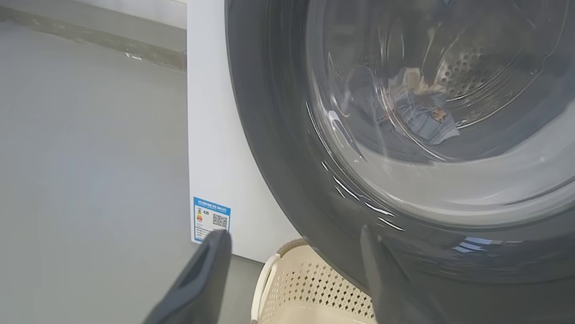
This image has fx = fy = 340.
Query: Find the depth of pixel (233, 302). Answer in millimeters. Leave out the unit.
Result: 544
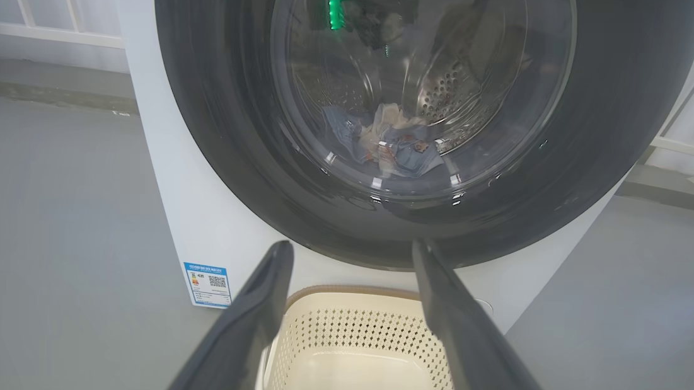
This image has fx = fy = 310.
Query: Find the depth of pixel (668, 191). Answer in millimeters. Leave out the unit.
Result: 1087
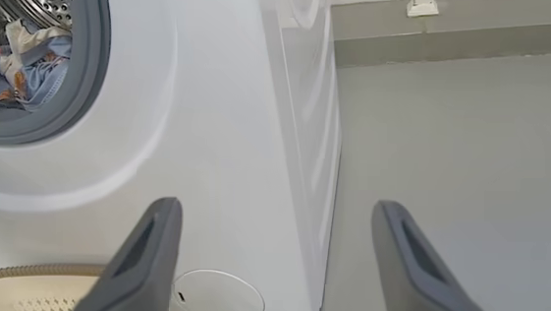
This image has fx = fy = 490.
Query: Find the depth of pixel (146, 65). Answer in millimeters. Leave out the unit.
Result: 388
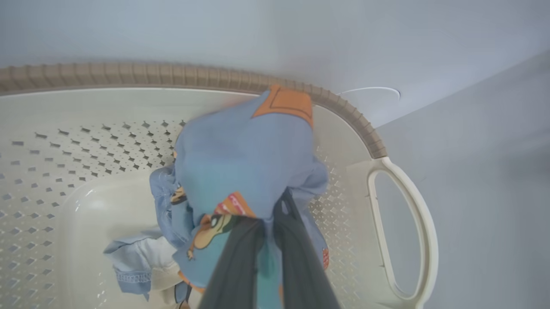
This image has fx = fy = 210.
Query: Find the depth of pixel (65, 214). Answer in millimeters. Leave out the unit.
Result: 170
